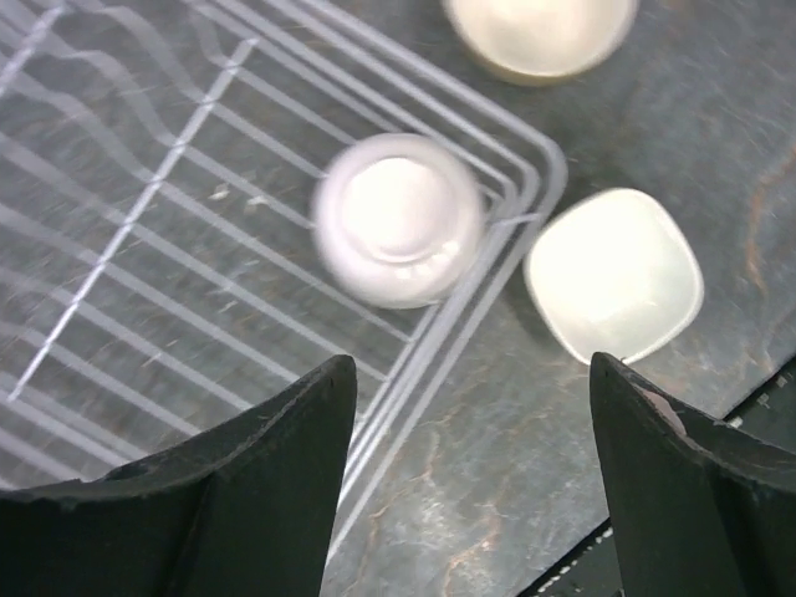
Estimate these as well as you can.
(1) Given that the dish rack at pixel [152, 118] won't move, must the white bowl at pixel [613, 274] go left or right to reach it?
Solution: Left
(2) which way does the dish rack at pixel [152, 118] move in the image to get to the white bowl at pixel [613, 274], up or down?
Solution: Down
